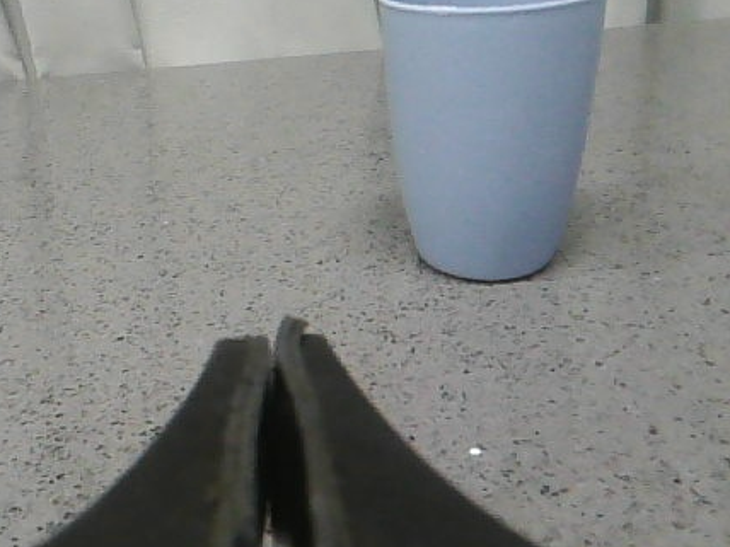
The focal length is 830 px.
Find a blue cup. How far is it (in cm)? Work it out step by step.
Pixel: (493, 121)
Edges: (391, 126), (587, 126)
Size in pixels = 587 - 391 = 196 px
True size ~ 6.8 cm
Depth = focal length * true size / size in pixels = 830 * 6.8 / 196 = 28.8 cm
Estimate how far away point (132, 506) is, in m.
0.074
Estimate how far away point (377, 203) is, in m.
0.394
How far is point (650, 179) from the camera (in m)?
0.393
